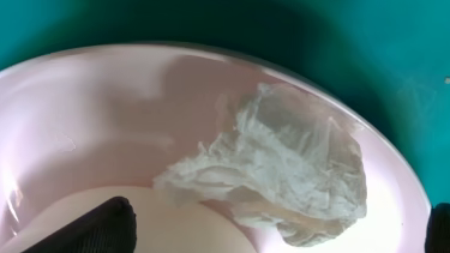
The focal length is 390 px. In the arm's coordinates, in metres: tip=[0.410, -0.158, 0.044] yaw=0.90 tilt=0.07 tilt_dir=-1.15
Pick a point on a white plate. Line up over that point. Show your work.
White plate: pixel (90, 115)
Spot straight below the gripper: (280, 164)
Error right in the image ≈ -0.065 m
Error up in the image ≈ 0.000 m
Image right, in the arm's axes = (cos(yaw), sin(yaw)) = (cos(0.90), sin(0.90)) = (0.622, 0.783)
Image up, in the arm's axes = (-sin(yaw), cos(yaw)) = (-0.783, 0.622)
Move = error right * image right + error up * image up = -0.065 * (0.622, 0.783) + 0.000 * (-0.783, 0.622) = (-0.040, -0.051) m
New position = tip + move = (0.410, -0.158) + (-0.040, -0.051) = (0.370, -0.209) m
Length of the move = sqrt((-0.040)^2 + (-0.051)^2) = 0.065 m
Already lined up (within 0.02 m)? 0.065 >= 0.02, so no
